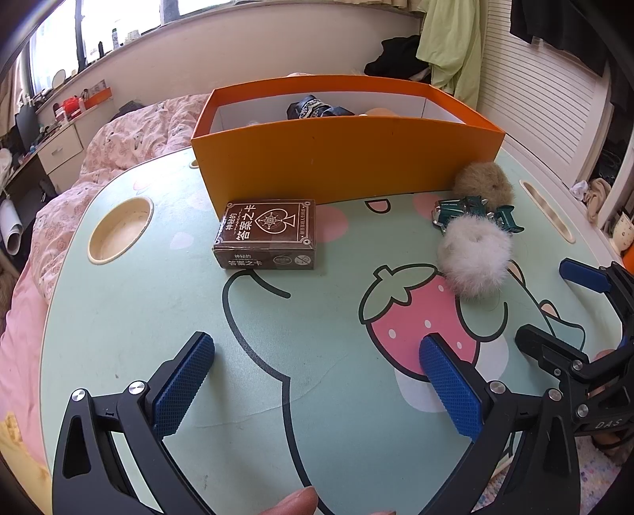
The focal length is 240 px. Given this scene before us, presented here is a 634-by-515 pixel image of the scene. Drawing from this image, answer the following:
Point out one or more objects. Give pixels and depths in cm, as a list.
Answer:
- orange box (349,159): 13.9 cm
- teal toy car (473,203): 14.0 cm
- green cartoon lap table (159,317): 11.9 cm
- brown card deck (268,234): 12.7 cm
- white fluffy scrunchie (474,260): 11.1 cm
- brown fluffy scrunchie (482,182): 14.3 cm

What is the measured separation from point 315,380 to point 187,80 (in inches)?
58.35

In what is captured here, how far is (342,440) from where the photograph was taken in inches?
3.42

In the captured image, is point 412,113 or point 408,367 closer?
point 408,367

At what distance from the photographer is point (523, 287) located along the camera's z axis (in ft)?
0.425

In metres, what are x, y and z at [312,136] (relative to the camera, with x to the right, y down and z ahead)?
(-0.002, -0.071, 0.120)

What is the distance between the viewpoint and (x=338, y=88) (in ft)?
0.649

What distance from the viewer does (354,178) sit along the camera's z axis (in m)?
0.154

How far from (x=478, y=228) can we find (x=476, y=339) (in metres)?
0.065

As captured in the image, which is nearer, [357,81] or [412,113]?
[357,81]

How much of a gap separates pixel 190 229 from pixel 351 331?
0.426 ft

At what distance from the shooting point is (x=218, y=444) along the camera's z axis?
0.273 ft

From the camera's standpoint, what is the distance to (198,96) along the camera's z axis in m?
0.694

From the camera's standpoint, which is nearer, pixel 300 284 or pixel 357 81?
pixel 300 284

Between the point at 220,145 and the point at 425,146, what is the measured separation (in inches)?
5.10

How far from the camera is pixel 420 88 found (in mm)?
206

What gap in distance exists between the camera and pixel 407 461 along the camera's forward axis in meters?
0.078

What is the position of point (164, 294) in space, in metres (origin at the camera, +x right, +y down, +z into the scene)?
(-0.092, 0.017, 0.128)
